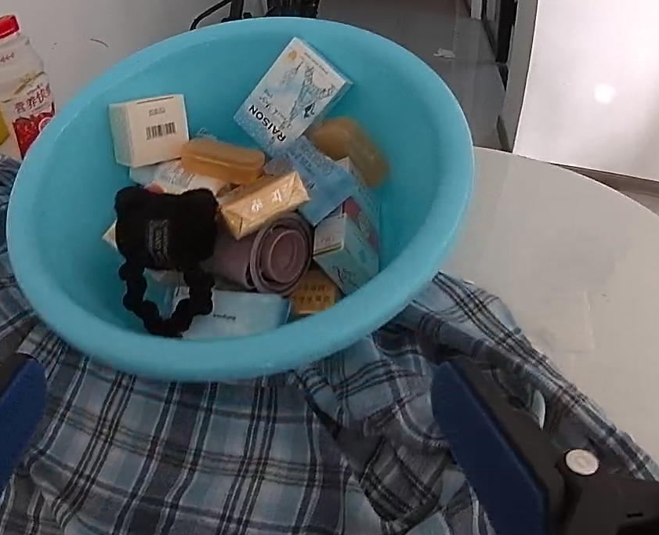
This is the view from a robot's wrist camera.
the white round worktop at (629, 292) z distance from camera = 37 centimetres
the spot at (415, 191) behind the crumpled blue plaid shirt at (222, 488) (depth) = 5 centimetres
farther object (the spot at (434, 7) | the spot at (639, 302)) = The spot at (434, 7)
